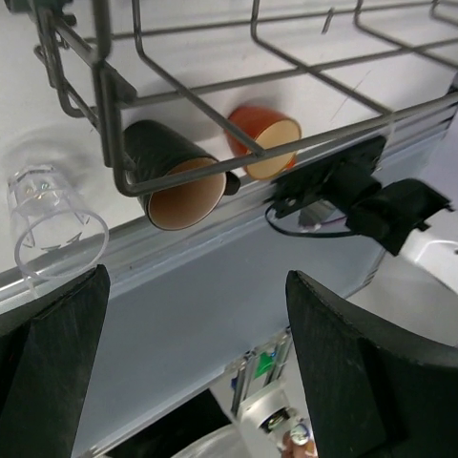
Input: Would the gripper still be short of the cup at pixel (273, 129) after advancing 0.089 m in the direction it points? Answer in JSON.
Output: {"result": true}
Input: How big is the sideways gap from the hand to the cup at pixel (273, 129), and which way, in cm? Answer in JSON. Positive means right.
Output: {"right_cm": 5.7}
